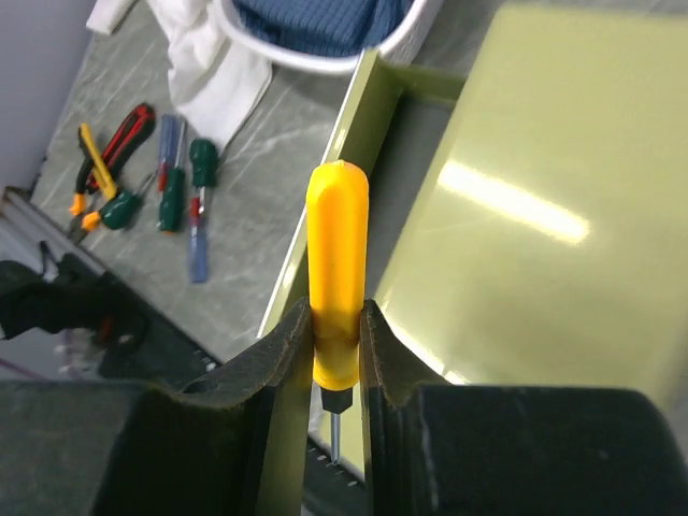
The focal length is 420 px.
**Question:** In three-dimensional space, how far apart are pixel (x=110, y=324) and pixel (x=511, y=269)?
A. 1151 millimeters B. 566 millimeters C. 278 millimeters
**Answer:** B

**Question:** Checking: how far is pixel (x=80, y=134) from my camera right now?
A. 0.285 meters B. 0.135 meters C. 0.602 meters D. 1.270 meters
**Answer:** C

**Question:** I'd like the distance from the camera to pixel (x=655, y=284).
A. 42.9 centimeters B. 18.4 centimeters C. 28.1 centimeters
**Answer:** B

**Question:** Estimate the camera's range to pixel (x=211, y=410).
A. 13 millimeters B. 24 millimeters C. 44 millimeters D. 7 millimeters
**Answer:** C

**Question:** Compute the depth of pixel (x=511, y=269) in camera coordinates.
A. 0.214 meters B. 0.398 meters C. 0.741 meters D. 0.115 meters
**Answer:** A

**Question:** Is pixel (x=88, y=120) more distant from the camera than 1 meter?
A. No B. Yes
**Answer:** A

